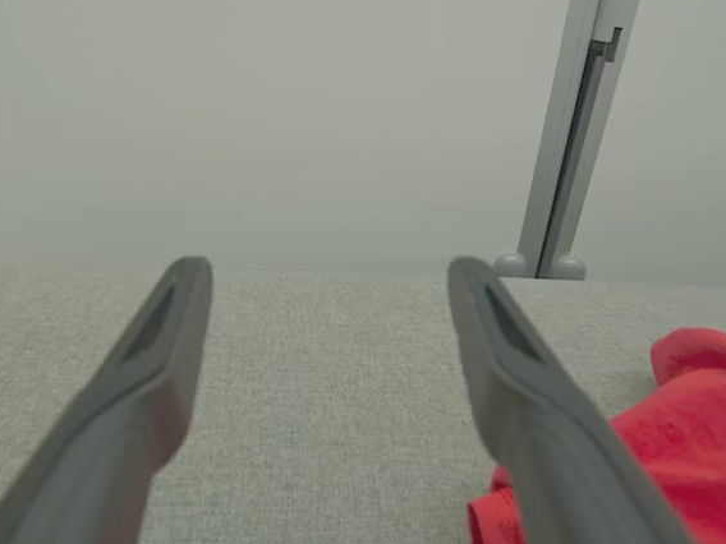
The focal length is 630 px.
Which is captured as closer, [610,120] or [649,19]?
[649,19]

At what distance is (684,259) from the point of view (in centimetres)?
75.2

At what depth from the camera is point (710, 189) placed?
0.707 metres

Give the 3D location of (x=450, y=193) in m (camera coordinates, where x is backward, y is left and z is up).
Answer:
(-0.697, -0.097, 0.088)

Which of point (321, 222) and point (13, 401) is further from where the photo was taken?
point (321, 222)

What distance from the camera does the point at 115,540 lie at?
0.222ft

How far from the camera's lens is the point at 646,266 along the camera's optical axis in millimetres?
755

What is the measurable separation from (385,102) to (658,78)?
28.5 centimetres

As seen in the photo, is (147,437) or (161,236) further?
(161,236)

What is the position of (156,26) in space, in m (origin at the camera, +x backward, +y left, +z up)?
(-0.597, 0.204, 0.243)

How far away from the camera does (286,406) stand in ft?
0.963

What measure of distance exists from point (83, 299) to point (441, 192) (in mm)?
422

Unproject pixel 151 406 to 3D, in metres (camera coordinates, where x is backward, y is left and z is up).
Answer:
(-0.077, 0.026, -0.017)

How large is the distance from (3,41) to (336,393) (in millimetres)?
537

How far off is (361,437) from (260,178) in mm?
451

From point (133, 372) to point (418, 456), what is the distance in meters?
0.209

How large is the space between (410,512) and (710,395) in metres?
0.120

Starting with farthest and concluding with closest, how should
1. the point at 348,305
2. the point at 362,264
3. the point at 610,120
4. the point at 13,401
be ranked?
the point at 362,264
the point at 610,120
the point at 348,305
the point at 13,401

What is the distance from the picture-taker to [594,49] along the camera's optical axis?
63.8cm

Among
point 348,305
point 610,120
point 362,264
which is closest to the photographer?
point 348,305

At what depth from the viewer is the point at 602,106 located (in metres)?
0.657

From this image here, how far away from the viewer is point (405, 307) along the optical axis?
0.394 m

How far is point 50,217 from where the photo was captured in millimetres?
692
